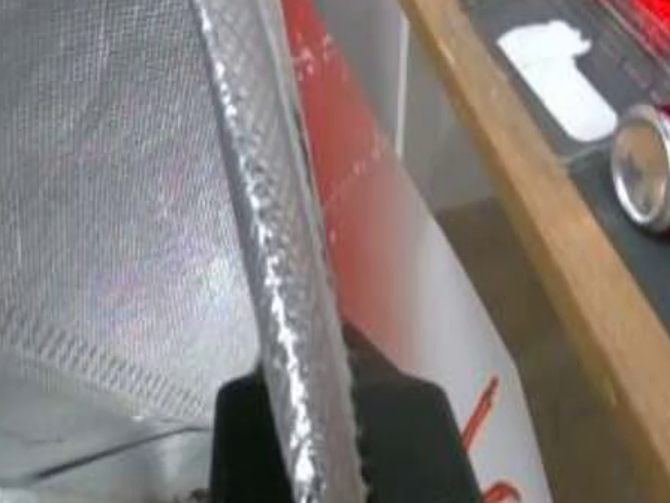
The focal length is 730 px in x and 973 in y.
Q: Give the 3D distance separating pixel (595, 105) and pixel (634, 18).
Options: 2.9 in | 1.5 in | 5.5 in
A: 2.9 in
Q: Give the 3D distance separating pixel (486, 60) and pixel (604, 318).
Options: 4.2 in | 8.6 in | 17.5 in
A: 8.6 in
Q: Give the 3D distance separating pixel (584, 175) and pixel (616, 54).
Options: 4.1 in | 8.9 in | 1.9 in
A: 4.1 in
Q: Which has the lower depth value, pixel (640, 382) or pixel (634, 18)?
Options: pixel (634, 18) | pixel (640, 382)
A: pixel (640, 382)
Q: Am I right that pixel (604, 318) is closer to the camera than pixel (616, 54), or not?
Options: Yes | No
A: Yes
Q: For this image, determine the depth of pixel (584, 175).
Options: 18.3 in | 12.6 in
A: 18.3 in
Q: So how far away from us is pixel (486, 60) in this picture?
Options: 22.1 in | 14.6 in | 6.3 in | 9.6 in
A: 22.1 in
